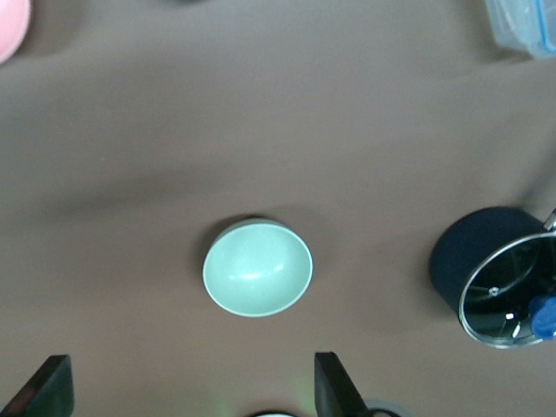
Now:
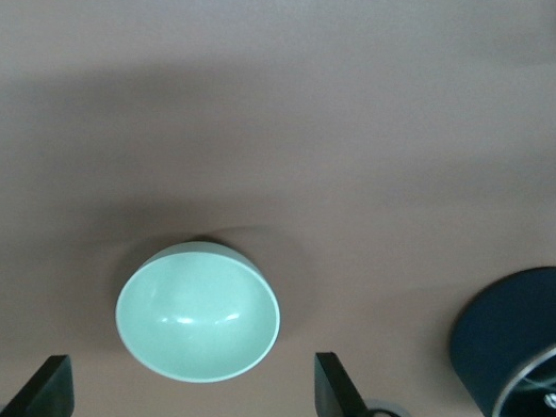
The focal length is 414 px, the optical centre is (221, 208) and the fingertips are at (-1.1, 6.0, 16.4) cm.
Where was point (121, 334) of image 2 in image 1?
[207, 288]
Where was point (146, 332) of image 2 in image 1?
[222, 285]
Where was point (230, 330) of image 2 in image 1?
[278, 277]
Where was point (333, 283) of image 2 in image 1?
[345, 236]
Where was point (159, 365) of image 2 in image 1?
[231, 307]
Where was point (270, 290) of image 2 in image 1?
[304, 245]
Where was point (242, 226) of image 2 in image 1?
[277, 205]
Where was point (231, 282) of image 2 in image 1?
[276, 243]
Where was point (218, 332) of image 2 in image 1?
[270, 280]
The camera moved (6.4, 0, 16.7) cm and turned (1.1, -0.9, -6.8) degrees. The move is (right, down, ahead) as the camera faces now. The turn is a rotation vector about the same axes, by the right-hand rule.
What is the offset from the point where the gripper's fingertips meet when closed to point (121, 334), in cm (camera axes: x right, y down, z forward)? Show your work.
In image 1: (207, 288)
Lens distortion: small
Corrected for the turn = (207, 288) rotated by (-1.1, 0.9, 6.8) degrees = (204, 294)
Parallax in x = 204 - 121 = 83 px
Pixels from centre = 204 - 221 = -17 px
Depth = (focal length * move right - pixels from centre * move ahead) / parallax = (414 * 6.4 - (-17) * 16.7) / 83 = (2649.6 - (-283.9)) / 83 = 2933.5 / 83 = 35.3 cm
Right of the camera = (x - centre x) * depth / focal length = (121 - 221) * 35.3 / 414 = -8.5 cm
Down from the camera = (y - centre y) * depth / focal length = (334 - 208) * 35.3 / 414 = 10.7 cm
From the fingertips = (right, down, depth) - fingertips = (-8.5, 10.7, 35.3) - (-1.1, 6.0, 16.4) = (-7.4, 4.7, 18.9) cm
Between the fingers? no
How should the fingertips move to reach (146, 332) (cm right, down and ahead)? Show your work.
In image 1: (222, 285)
Lens distortion: small
Corrected for the turn = (222, 285) rotated by (-1.1, 0.9, 6.8) degrees = (219, 293)
Parallax in x = 219 - 146 = 73 px
Pixels from centre = 219 - 221 = -2 px
Depth = (focal length * move right - pixels from centre * move ahead) / parallax = (414 * 6.4 - (-2) * 16.7) / 73 = (2649.6 - (-33.4)) / 73 = 2683 / 73 = 36.8 cm
Right of the camera = (x - centre x) * depth / focal length = (146 - 221) * 36.8 / 414 = -6.7 cm
Down from the camera = (y - centre y) * depth / focal length = (332 - 208) * 36.8 / 414 = 11.0 cm
From the fingertips = (right, down, depth) - fingertips = (-6.7, 11.0, 36.8) - (-1.1, 6.0, 16.4) = (-5.6, 5.0, 20.4) cm
Between the fingers? no
